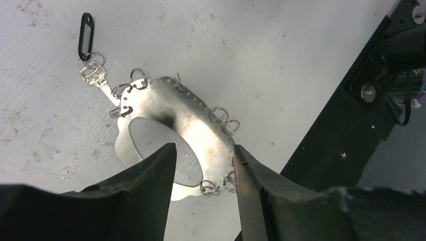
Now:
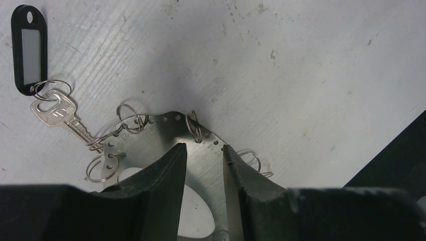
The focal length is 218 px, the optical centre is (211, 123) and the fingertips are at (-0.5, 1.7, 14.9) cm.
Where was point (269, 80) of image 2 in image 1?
[224, 58]
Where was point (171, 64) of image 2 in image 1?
[162, 47]
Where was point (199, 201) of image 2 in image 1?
[188, 149]
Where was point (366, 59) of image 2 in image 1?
[286, 45]
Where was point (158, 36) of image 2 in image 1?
[155, 32]
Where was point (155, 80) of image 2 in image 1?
[153, 56]
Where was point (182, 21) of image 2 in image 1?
[167, 24]
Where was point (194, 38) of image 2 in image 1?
[175, 33]
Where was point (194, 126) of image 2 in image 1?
[179, 87]
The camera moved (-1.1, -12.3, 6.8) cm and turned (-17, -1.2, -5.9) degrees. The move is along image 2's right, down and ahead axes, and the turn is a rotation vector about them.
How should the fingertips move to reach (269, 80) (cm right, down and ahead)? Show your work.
Same point in image 1: (224, 58)
Lens distortion: small
Without the rotation = (224, 58) rotated by (17, 1.2, 5.9) degrees = (242, -20)
Disparity in y = -20 - 80 = -100 px
Pixels from centre = -20 - 123 = -143 px
Depth = (focal length · move down - pixels from centre · move ahead) / disparity = (218 · (-12.3) - (-143) · 6.8) / (-100) = (-2681.4 - (-972.4)) / (-100) = -1709 / (-100) = 17.1 cm
Right of the camera = (x - centre x) · depth / focal length = (269 - 211) · 17.1 / 218 = 4.5 cm
Down from the camera = (y - centre y) · depth / focal length = (80 - 123) · 17.1 / 218 = -3.4 cm
From the fingertips = (right, down, depth) - fingertips = (4.5, -3.4, 17.1) - (-0.5, 1.7, 14.9) = (5.0, -5.1, 2.2) cm
Between the fingers? no
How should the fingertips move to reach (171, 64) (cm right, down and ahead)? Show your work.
Same point in image 1: (162, 47)
Lens distortion: small
Without the rotation = (162, 47) rotated by (17, 1.2, 5.9) degrees = (172, -42)
Disparity in y = -42 - 64 = -106 px
Pixels from centre = -42 - 123 = -165 px
Depth = (focal length · move down - pixels from centre · move ahead) / disparity = (218 · (-12.3) - (-165) · 6.8) / (-106) = (-2681.4 - (-1122)) / (-106) = -1559.4 / (-106) = 14.7 cm
Right of the camera = (x - centre x) · depth / focal length = (171 - 211) · 14.7 / 218 = -2.7 cm
Down from the camera = (y - centre y) · depth / focal length = (64 - 123) · 14.7 / 218 = -4.0 cm
From the fingertips = (right, down, depth) - fingertips = (-2.7, -4.0, 14.7) - (-0.5, 1.7, 14.9) = (-2.2, -5.7, -0.2) cm
Between the fingers? no
